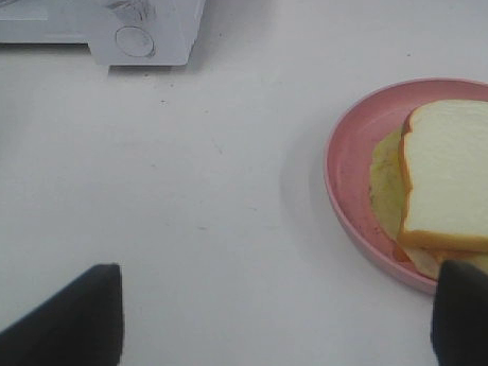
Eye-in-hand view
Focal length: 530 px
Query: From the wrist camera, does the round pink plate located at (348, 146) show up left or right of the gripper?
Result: Right.
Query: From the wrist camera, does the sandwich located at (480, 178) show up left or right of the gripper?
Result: Right.
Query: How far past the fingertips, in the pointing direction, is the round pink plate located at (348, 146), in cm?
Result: About 32.9 centimetres.
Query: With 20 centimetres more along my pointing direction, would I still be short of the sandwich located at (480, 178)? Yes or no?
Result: Yes.
